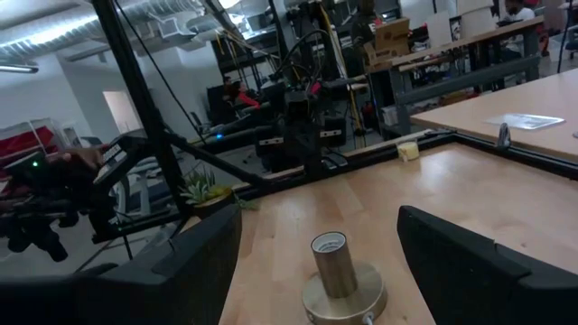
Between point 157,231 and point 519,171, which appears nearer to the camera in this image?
point 519,171

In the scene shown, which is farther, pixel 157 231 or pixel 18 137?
pixel 18 137

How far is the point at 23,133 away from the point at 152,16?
7.133 feet

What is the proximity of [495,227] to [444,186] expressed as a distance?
0.151 metres

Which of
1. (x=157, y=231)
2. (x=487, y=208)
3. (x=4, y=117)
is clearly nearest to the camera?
(x=487, y=208)

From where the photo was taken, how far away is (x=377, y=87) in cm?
273.0

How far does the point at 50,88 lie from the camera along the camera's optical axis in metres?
4.282

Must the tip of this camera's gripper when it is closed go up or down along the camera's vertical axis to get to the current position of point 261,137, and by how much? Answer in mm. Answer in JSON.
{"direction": "up", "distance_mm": 72}

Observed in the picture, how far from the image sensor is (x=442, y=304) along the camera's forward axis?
3.18 inches

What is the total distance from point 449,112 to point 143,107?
973 millimetres

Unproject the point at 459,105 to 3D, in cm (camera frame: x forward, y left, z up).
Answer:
(109.7, -62.8, 22.3)

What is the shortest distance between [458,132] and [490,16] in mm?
2133

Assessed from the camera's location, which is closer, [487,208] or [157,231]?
[487,208]

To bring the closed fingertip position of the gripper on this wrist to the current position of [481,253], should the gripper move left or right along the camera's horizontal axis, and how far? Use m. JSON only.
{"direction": "right", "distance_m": 0.034}

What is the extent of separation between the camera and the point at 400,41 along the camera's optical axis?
7.687ft

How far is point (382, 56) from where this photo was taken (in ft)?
7.826

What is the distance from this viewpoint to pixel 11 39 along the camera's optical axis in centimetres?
375.7

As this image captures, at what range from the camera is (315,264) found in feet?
1.369

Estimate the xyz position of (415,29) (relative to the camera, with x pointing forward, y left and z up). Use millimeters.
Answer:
(2326, -986, 1076)

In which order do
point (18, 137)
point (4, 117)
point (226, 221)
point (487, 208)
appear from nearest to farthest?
1. point (226, 221)
2. point (487, 208)
3. point (18, 137)
4. point (4, 117)

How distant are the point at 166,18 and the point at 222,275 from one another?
5072 mm

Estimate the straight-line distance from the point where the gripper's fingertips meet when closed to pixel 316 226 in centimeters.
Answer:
43.0

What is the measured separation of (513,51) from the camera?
2434 mm

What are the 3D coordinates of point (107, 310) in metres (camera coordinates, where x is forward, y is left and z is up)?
(0.042, 0.026, -0.021)

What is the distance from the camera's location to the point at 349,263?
0.314m

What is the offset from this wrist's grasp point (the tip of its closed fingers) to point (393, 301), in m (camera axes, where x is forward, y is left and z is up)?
(0.205, -0.098, -0.129)

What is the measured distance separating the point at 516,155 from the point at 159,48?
500.6 centimetres
